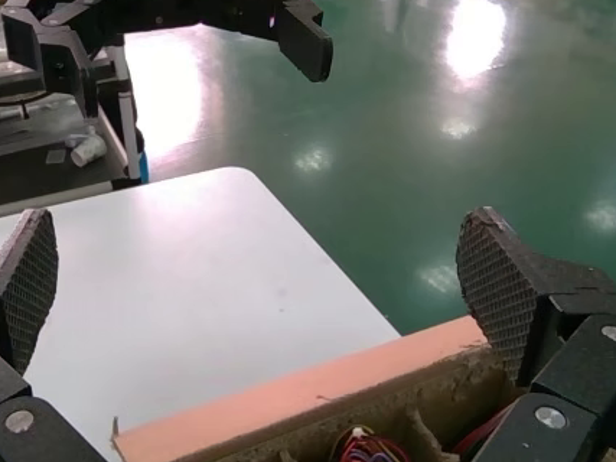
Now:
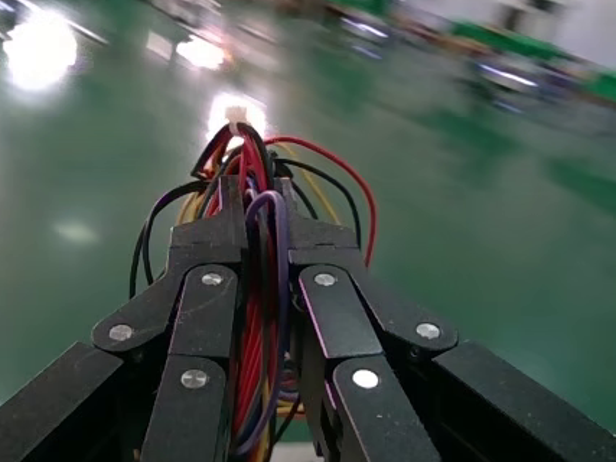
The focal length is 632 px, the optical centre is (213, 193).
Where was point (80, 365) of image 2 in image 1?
on the gripper
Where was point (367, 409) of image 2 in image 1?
on the gripper
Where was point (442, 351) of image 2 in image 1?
on the gripper
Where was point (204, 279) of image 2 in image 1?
on the gripper
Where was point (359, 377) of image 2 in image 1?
on the gripper
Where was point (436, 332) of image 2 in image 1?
on the gripper
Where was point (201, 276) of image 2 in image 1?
on the gripper
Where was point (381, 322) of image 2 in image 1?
on the gripper
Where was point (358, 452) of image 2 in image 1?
on the gripper
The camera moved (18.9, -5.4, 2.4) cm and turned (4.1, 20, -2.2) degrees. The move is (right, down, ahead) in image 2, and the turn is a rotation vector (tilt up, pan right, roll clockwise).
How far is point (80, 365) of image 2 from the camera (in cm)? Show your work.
In image 1: it moves with the camera, so can't triangulate
Estimated depth ≈ 9.2 cm
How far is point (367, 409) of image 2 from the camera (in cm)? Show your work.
In image 1: it moves with the camera, so can't triangulate
Estimated depth ≈ 8.3 cm
